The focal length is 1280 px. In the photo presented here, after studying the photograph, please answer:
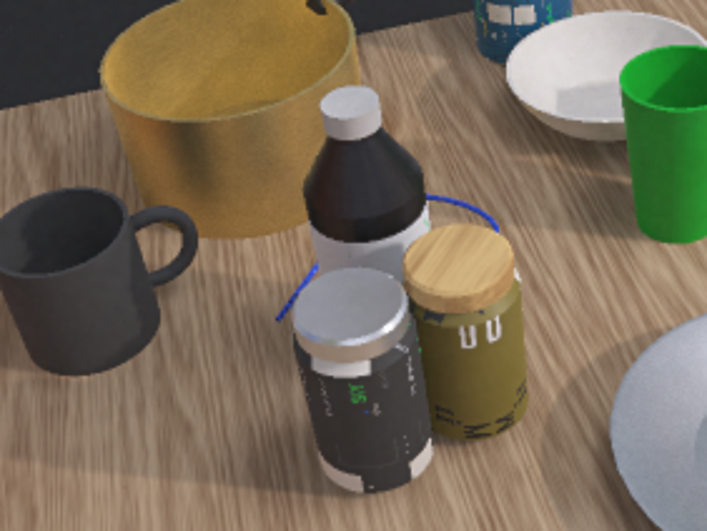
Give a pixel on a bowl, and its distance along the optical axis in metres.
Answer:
(587,68), 0.930 metres

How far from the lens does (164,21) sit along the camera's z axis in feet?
2.985

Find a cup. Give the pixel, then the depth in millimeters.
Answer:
[680, 139], 723 millimeters

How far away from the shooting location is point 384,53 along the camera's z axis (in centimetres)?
100.5

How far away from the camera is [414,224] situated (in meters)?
0.677

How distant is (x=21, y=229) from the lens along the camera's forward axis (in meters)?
0.781

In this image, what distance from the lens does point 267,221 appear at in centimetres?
84.1

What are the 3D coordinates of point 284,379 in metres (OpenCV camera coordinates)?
(-0.040, 0.066, 0.741)

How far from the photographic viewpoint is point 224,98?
0.964 meters

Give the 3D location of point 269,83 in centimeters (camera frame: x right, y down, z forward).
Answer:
(-6.3, -13.5, 96.0)

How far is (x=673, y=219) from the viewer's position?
768 mm

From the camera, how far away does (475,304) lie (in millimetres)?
617
